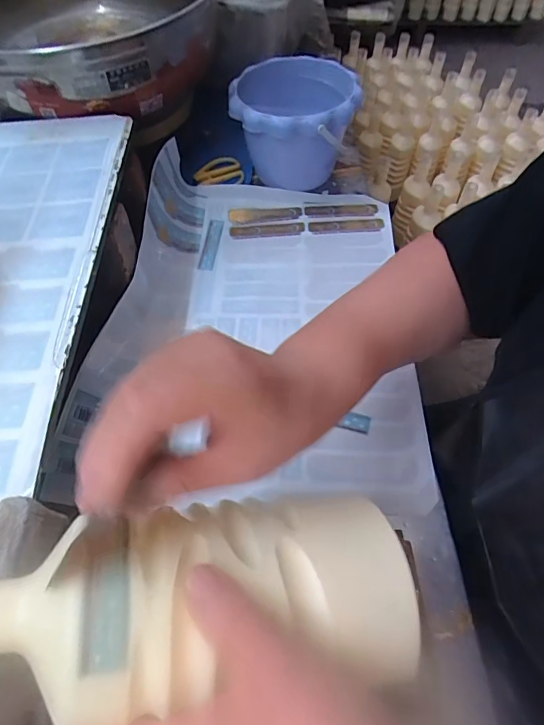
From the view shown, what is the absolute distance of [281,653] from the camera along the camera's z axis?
19.2 cm

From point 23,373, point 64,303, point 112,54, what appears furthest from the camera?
point 112,54

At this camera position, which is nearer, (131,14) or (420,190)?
(131,14)

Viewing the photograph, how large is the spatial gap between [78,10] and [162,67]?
0.249 meters

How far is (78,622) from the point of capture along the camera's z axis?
0.190 metres

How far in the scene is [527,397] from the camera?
0.874 ft

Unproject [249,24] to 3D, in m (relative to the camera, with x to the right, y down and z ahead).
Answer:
(-0.030, -0.459, 0.613)

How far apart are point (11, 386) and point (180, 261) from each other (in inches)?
10.74

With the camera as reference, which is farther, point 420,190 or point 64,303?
point 420,190

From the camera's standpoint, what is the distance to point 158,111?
0.509 metres

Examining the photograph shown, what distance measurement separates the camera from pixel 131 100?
482 mm

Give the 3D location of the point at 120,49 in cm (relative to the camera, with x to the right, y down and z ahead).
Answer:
(-14.3, -29.6, 42.7)

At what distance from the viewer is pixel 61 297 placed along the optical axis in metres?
0.338

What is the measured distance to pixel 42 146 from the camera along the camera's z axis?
441 mm

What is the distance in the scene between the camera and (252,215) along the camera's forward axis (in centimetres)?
56.6

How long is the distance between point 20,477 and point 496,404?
30.2 centimetres

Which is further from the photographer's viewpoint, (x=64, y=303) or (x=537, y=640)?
(x=64, y=303)

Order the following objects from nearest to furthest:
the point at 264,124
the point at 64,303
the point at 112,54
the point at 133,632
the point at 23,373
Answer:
1. the point at 133,632
2. the point at 23,373
3. the point at 64,303
4. the point at 112,54
5. the point at 264,124

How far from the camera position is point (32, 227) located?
14.95 inches

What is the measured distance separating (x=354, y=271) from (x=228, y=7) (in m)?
0.406

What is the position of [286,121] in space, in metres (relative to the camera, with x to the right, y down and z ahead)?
(0.015, -0.260, 0.487)

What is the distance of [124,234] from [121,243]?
0.045 feet

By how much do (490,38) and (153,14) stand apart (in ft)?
7.576
